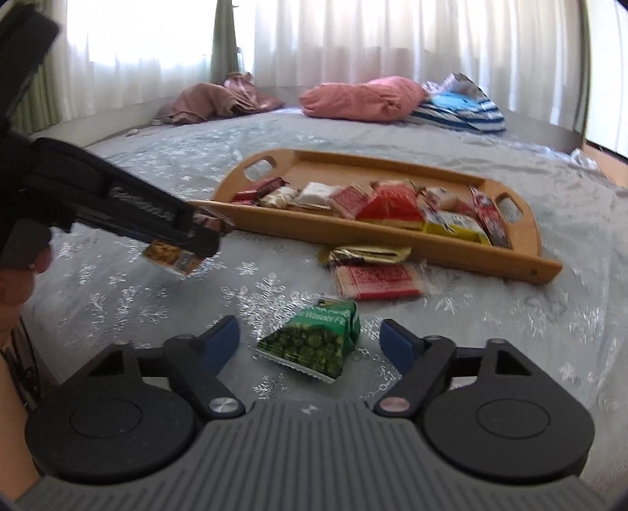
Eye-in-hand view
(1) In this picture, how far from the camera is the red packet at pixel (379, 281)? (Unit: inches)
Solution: About 7.9 inches.
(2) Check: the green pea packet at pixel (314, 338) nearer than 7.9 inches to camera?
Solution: Yes.
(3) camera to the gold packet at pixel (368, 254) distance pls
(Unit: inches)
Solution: About 8.7 inches.
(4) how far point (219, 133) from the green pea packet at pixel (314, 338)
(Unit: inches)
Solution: About 29.7 inches.
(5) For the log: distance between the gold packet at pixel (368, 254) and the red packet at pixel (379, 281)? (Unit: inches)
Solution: About 1.0 inches.
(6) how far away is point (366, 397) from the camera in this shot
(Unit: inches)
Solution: About 5.0 inches.
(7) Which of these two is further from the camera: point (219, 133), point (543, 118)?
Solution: Point (543, 118).
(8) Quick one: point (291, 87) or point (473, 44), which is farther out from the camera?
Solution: Point (291, 87).
